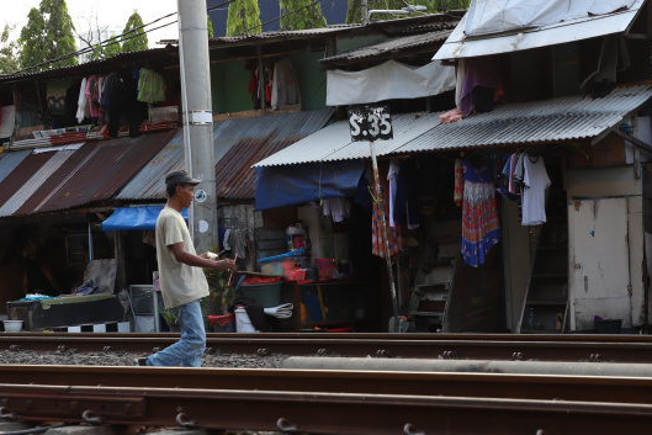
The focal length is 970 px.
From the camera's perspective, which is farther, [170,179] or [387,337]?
[387,337]

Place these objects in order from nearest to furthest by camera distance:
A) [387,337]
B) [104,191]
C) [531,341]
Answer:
[531,341]
[387,337]
[104,191]

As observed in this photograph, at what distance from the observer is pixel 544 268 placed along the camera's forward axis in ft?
51.5

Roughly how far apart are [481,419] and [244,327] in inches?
437

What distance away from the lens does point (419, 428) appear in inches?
214

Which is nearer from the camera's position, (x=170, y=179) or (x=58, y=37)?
(x=170, y=179)

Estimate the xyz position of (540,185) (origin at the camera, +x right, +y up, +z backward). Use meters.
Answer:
(3.14, 0.47, -14.26)

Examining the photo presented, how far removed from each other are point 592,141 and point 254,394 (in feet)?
27.4

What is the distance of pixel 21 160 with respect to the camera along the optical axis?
2353 cm

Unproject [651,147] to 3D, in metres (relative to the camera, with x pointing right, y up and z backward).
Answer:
(4.85, 1.05, -14.53)

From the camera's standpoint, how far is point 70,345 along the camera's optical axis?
12209 mm

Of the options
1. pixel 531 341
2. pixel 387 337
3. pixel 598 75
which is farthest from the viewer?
pixel 598 75

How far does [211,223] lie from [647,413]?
1017 cm

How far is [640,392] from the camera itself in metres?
5.53

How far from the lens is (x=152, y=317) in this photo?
18954 mm

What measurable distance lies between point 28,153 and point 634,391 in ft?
67.1

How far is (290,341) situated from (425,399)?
5.27 metres

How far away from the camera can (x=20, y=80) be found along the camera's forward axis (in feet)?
76.8

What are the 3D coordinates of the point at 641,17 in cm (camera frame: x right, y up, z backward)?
(488, 309, -1512)

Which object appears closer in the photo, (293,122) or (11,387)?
(11,387)

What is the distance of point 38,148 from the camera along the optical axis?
23.7 m

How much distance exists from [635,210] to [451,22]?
21.5 feet

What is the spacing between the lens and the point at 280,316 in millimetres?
16389
